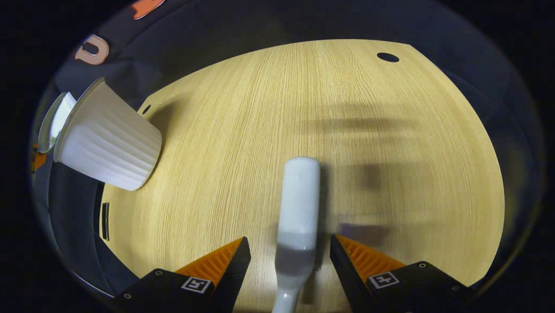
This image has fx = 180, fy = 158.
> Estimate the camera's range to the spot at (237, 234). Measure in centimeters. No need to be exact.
20 centimeters
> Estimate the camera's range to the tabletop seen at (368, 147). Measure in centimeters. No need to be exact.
21 centimeters
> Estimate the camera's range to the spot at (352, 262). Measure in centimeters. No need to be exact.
9 centimeters
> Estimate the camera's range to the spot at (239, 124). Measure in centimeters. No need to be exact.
29 centimeters
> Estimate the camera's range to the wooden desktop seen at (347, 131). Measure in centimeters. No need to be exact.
23 centimeters
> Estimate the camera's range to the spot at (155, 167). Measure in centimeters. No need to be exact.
32 centimeters
